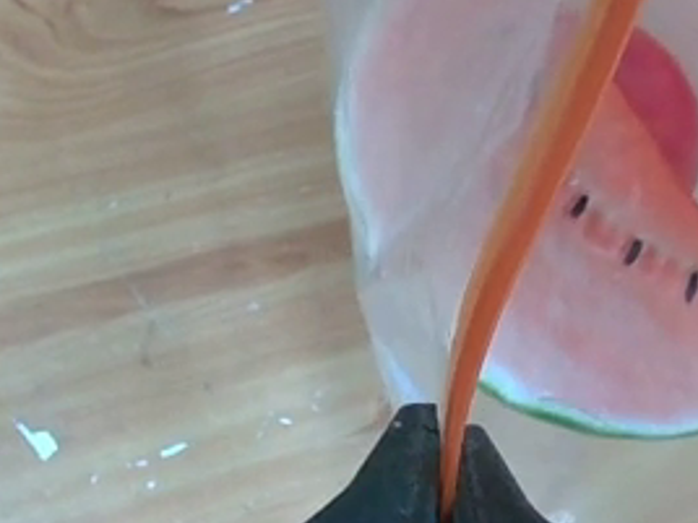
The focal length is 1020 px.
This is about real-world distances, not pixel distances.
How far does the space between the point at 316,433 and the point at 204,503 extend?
44 mm

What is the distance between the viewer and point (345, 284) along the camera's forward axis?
0.355 m

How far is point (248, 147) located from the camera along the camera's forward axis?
35.2cm

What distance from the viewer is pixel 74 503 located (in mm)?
335

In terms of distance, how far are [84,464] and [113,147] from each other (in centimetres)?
10.4

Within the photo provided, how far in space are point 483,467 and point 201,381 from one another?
235 mm

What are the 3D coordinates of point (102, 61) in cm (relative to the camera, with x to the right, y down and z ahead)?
(-8.0, -6.5, 34.7)

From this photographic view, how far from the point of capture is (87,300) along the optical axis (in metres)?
0.341

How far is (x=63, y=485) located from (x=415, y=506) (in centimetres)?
25.4

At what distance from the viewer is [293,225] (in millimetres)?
353

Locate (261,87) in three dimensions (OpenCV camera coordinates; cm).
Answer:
(-2.9, -5.9, 35.5)

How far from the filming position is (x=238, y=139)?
0.352m

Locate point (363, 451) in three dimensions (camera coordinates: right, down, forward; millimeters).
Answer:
(5, 66, 352)

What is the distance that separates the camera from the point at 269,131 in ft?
1.162

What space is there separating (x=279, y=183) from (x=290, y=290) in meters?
0.037

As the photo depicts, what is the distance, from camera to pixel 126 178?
1.132 feet

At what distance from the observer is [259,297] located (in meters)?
0.350

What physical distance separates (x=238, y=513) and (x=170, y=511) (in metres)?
0.022
